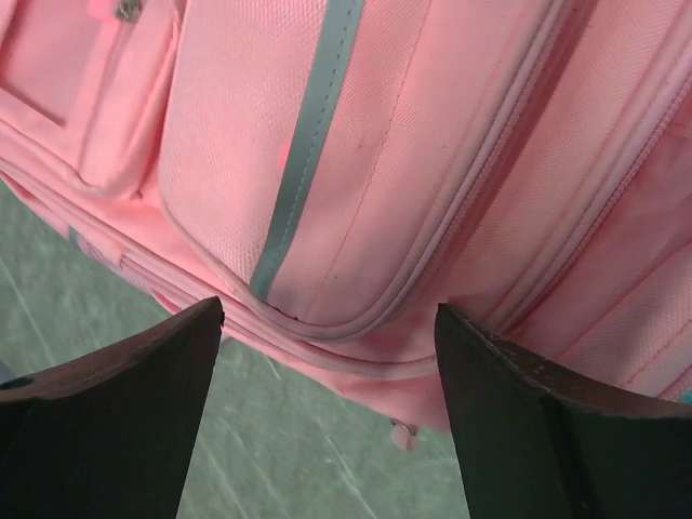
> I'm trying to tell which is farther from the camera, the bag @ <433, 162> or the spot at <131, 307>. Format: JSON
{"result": "spot at <131, 307>"}
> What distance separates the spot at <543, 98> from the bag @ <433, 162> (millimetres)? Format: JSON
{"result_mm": 33}
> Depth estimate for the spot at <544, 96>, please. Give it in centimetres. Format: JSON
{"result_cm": 11.1}
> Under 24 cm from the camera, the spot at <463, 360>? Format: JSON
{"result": true}
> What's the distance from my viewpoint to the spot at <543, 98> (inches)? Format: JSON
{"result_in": 4.4}
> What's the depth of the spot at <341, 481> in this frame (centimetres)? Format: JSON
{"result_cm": 27.8}
